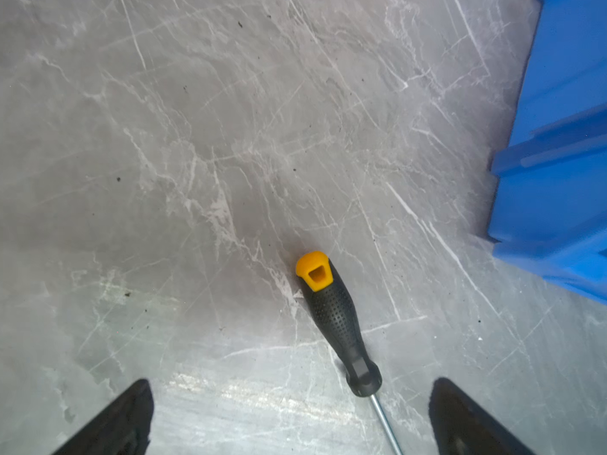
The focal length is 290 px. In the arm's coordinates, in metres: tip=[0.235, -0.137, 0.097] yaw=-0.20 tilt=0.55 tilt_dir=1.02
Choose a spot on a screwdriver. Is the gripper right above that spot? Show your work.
Screwdriver: at (328, 297)
Spot straight below the gripper: (265, 327)
Error right in the image ≈ 0.032 m
Error up in the image ≈ 0.020 m
Image right, in the arm's axes = (cos(yaw), sin(yaw)) = (cos(-0.20), sin(-0.20)) = (0.980, -0.199)
Image up, in the arm's axes = (-sin(yaw), cos(yaw)) = (0.199, 0.980)
Move = error right × image right + error up × image up = 0.032 × (0.980, -0.199) + 0.020 × (0.199, 0.980) = (0.035, 0.013) m
Target = tip + move = (0.235, -0.137) + (0.035, 0.013) = (0.270, -0.124) m
Length of the move = √(0.035² + 0.013²) = 0.037 m
Lined up (within 0.02 m)? 0.037 ≥ 0.02, so no
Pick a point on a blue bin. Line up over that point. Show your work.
Blue bin: at (604, 209)
Spot straight below the gripper: (265, 327)
Error right in the image ≈ 0.154 m
Error up in the image ≈ 0.063 m
Image right, in the arm's axes = (cos(yaw), sin(yaw)) = (cos(-0.20), sin(-0.20)) = (0.980, -0.199)
Image up, in the arm's axes = (-sin(yaw), cos(yaw)) = (0.199, 0.980)
Move = error right × image right + error up × image up = 0.154 × (0.980, -0.199) + 0.063 × (0.199, 0.980) = (0.163, 0.031) m
Target = tip + move = (0.235, -0.137) + (0.163, 0.031) = (0.398, -0.106) m
Length of the move = √(0.163² + 0.031²) = 0.166 m
Lined up before moving (within 0.02 m)? 0.166 ≥ 0.02, so no
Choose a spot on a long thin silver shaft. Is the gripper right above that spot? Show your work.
Long thin silver shaft: at (376, 404)
Spot straight below the gripper: (265, 327)
Error right in the image ≈ 0.071 m
Error up in the image ≈ -0.049 m
Image right, in the arm's axes = (cos(yaw), sin(yaw)) = (cos(-0.20), sin(-0.20)) = (0.980, -0.199)
Image up, in the arm's axes = (-sin(yaw), cos(yaw)) = (0.199, 0.980)
Move = error right × image right + error up × image up = 0.071 × (0.980, -0.199) + (-0.049) × (0.199, 0.980) = (0.060, -0.062) m
Target = tip + move = (0.235, -0.137) + (0.060, -0.062) = (0.295, -0.199) m
Length of the move = √(0.060² + (-0.062)²) = 0.086 m
Lined up (within 0.02 m)? 0.086 ≥ 0.02, so no
